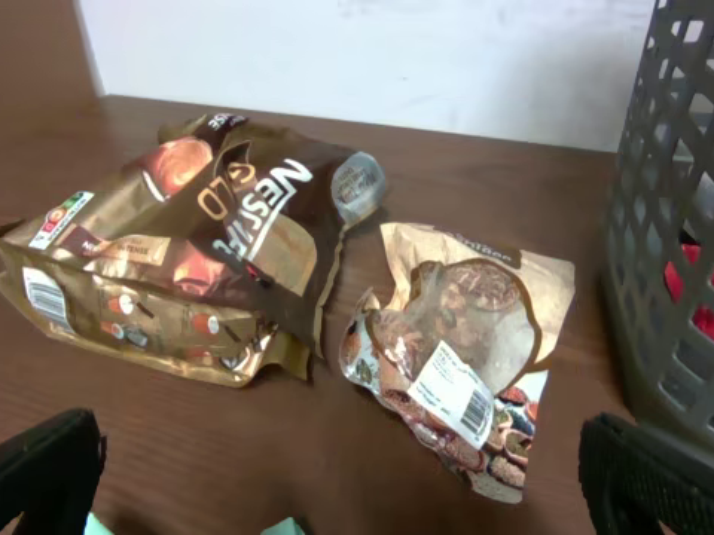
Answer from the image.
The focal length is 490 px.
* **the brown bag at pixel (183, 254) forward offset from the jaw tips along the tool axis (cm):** 18
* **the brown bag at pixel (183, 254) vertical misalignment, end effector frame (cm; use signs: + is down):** 4
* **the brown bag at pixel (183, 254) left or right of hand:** left
